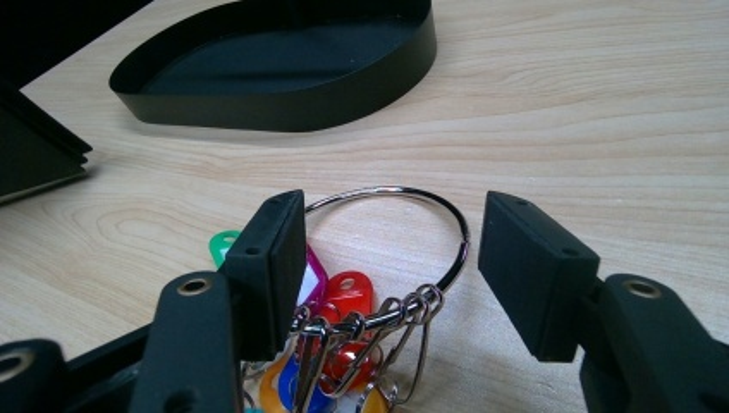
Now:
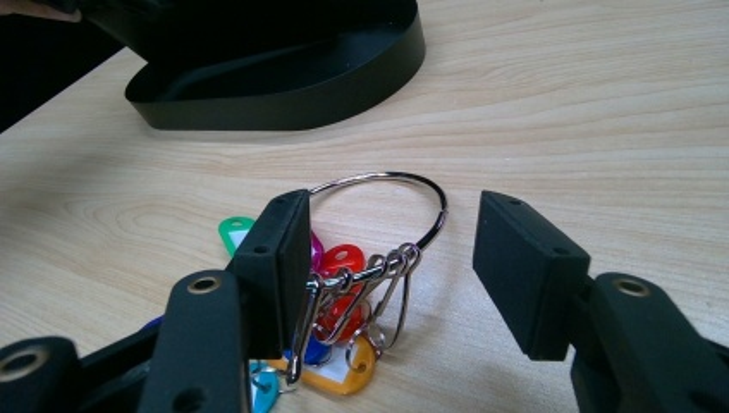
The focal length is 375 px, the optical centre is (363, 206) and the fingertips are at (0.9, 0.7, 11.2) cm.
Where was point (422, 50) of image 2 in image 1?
[433, 48]
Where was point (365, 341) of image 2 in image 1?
[376, 393]
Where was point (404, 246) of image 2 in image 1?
[423, 288]
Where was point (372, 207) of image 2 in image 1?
[381, 227]
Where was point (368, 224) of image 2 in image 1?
[377, 247]
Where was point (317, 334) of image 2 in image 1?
[322, 387]
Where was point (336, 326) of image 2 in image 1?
[344, 377]
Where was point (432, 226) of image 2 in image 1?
[453, 260]
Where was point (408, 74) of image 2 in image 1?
[419, 75]
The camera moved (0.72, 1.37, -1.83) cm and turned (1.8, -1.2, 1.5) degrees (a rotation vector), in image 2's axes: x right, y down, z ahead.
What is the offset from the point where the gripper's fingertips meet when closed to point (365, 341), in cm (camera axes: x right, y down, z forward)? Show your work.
In image 1: (376, 393)
Lens distortion: small
With the camera's turn undone = (376, 393) rotated by (-1.8, 1.2, -1.5) degrees = (389, 408)
Disparity in y = 408 − 341 = 67 px
Pixels from centre = 408 − 206 = 202 px
Depth = (focal length × move down − pixels from centre × move ahead) / disparity = (375 × 1.37 − 202 × (-1.83)) / 67 = (513.75 − (-369.66)) / 67 = 883.41 / 67 = 13.2 cm
Right of the camera = (x − centre x) × depth / focal length = (365 − 363) × 13.2 / 375 = 0.1 cm
Down from the camera = (y − centre y) × depth / focal length = (341 − 206) × 13.2 / 375 = 4.8 cm
Offset = (right, down, depth) − fingertips = (0.1, 4.8, 13.2) − (0.9, 0.7, 11.2) = (-0.8, 4.1, 2.0) cm
Would closing now pinch that exact spot? no
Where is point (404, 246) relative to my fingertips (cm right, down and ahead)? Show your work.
In image 1: (423, 288)
Lens distortion: small
With the camera's turn undone = (423, 288) rotated by (-1.8, 1.2, -1.5) degrees = (434, 299)
Disparity in y = 299 − 246 = 53 px
Pixels from centre = 299 − 206 = 93 px
Depth = (focal length × move down − pixels from centre × move ahead) / disparity = (375 × 1.37 − 93 × (-1.83)) / 53 = (513.75 − (-170.19)) / 53 = 683.94 / 53 = 12.9 cm
Right of the camera = (x − centre x) × depth / focal length = (404 − 363) × 12.9 / 375 = 1.4 cm
Down from the camera = (y − centre y) × depth / focal length = (246 − 206) × 12.9 / 375 = 1.4 cm
Offset = (right, down, depth) − fingertips = (1.4, 1.4, 12.9) − (0.9, 0.7, 11.2) = (0.5, 0.7, 1.7) cm
Would closing now pinch that exact spot? maybe
